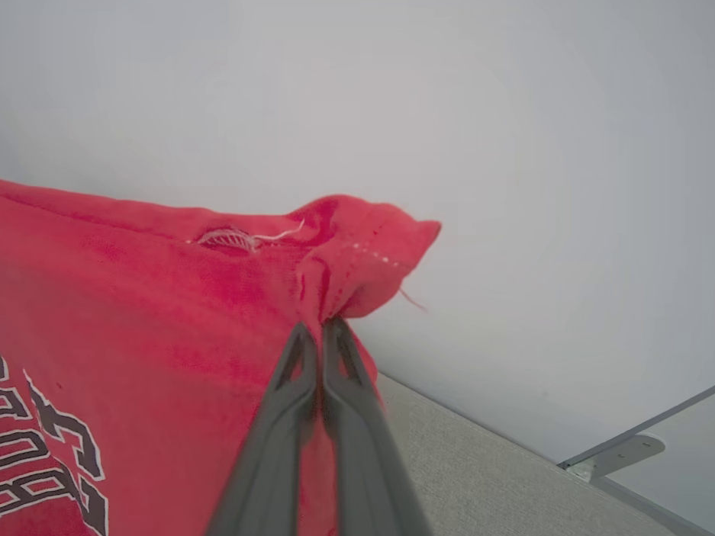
What distance is the point at (227, 14) from the camera at?
Approximately 31.6cm.

Depth reading at the point at (601, 502)?
Approximately 41.0cm.

Which is further into the scene, the point at (468, 459) or the point at (598, 200)?
The point at (468, 459).

Camera distance of the point at (591, 217)?
Approximately 36.0cm.

what is distance of the point at (322, 72) to the camera
Approximately 33.1cm.

camera to the point at (200, 85) distance pls
Approximately 37.0cm.

The point at (598, 200) and the point at (200, 85): distance?
Approximately 39.1cm.

In the actual world, the point at (468, 459) is how far from the point at (322, 72)?
Approximately 40.5cm.

